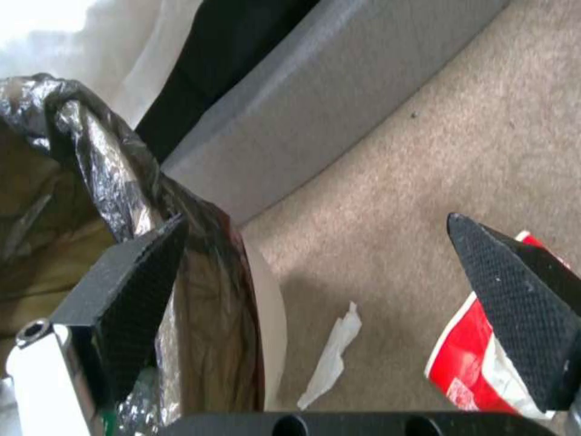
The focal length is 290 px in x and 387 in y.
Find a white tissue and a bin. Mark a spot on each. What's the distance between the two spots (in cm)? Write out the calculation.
White tissue: pixel (333, 351), depth ≈ 43.4 cm
Bin: pixel (109, 157), depth ≈ 13.2 cm
Gap in the image plane ≈ 22.2 cm
Depth gap = 43.4 - 13.2 = 30.2 cm
Distance = sqrt(gap in the image plane^2 + depth gap^2) = sqrt(22.2^2 + 30.2^2) = 37.5 cm
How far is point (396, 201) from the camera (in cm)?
45.1
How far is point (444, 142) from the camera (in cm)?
43.0
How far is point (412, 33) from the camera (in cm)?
37.3
